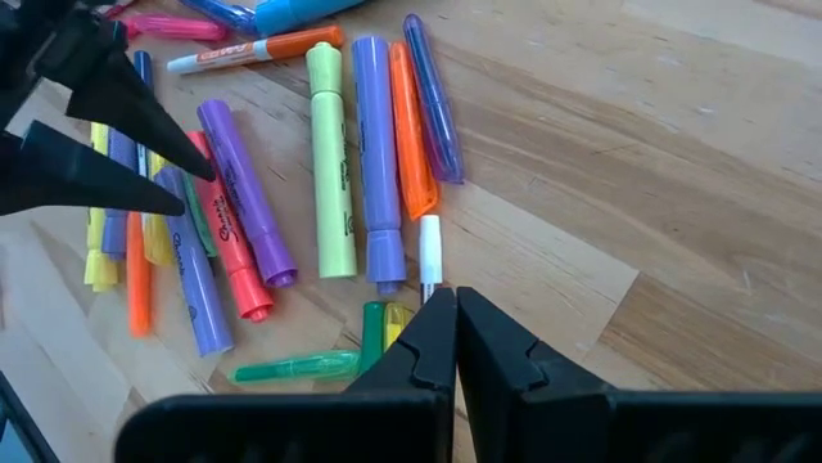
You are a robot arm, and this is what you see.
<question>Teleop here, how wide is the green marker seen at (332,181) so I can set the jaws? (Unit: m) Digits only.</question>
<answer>0.016</answer>
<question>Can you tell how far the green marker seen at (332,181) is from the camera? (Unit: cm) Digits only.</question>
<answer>20.1</answer>
